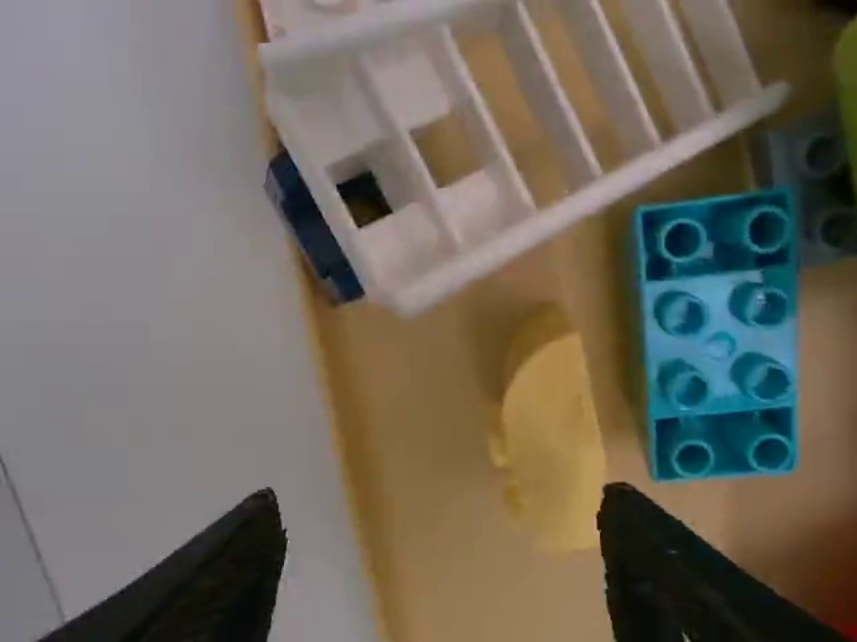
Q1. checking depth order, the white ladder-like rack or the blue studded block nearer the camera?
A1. The white ladder-like rack

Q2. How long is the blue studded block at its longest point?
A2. 65 mm

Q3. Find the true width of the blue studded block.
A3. 34 mm

